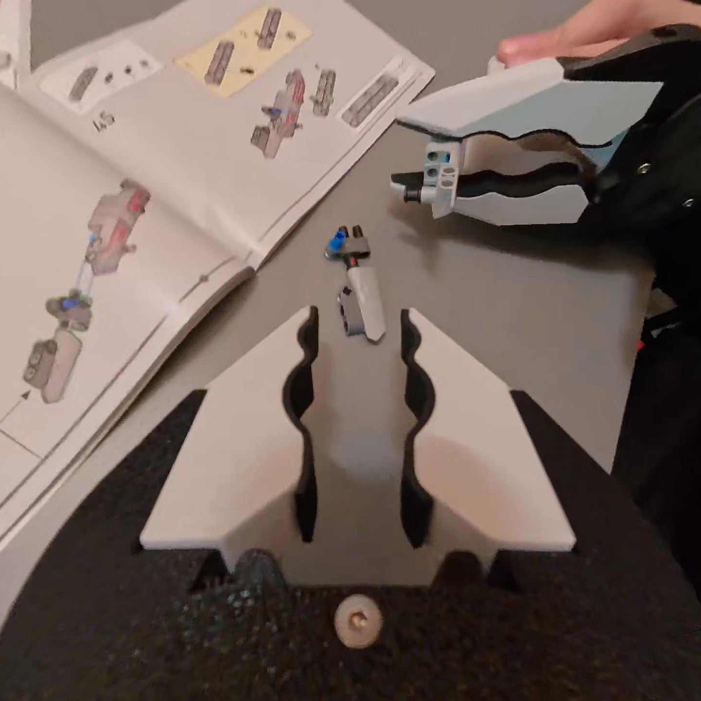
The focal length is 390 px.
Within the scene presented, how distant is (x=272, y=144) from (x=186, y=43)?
7.2 cm

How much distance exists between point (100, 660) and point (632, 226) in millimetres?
262

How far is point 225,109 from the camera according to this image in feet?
0.668

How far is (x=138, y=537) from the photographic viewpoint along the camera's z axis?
6.4 cm

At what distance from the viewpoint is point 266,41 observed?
0.227m

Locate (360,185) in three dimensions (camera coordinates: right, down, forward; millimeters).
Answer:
(6, -92, 218)

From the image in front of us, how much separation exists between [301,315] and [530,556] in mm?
91

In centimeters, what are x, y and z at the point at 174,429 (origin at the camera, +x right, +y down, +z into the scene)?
(-3.8, 1.7, 8.5)

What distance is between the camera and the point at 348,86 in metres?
0.235

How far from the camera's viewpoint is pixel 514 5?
1.030 ft

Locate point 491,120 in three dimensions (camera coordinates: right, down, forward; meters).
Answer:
(0.058, -0.095, 0.160)

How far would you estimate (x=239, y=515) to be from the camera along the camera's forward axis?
0.067 metres

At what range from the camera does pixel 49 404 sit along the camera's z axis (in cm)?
14.1

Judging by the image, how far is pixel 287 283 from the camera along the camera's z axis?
0.188 m

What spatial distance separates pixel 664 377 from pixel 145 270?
0.313 metres

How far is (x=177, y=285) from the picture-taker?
0.150 meters

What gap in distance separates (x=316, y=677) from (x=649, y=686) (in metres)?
0.040
